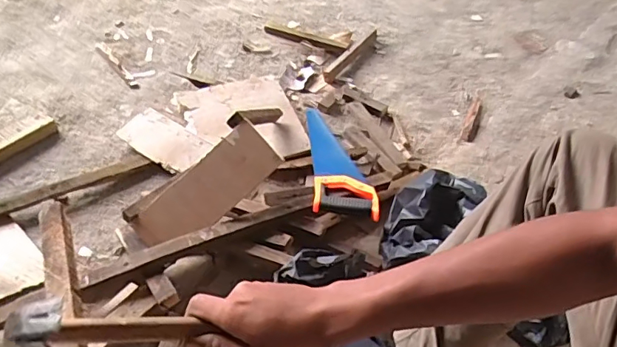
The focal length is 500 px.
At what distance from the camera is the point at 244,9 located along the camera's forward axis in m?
1.589

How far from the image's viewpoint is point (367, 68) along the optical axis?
1.365 metres

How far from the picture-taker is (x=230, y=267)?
2.993 feet

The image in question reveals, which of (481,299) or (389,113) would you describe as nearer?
(481,299)

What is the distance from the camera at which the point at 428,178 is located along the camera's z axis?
949 millimetres

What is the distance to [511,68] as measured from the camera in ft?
4.525

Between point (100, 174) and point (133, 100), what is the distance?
10.58 inches

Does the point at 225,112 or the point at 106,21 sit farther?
the point at 106,21

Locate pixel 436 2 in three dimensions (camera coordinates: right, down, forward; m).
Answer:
(0.429, -0.571, 1.650)

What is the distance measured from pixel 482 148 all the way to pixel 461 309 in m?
0.801

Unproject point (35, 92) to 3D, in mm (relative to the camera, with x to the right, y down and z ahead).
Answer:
(-672, -199, 1272)

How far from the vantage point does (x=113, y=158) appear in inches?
44.27

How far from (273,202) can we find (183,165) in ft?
0.768

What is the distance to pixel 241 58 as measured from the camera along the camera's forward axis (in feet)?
4.546

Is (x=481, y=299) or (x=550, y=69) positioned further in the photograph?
(x=550, y=69)

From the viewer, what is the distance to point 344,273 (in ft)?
2.693

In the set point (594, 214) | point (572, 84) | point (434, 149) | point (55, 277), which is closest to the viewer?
point (594, 214)

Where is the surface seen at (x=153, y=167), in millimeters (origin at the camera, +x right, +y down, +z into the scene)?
(-329, -13, 1086)

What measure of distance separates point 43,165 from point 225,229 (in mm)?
487

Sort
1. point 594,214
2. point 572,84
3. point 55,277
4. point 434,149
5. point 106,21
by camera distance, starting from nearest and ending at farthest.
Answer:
point 594,214
point 55,277
point 434,149
point 572,84
point 106,21

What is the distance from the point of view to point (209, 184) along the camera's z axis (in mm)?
913

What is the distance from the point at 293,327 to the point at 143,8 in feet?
4.646

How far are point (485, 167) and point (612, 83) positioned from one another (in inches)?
21.68
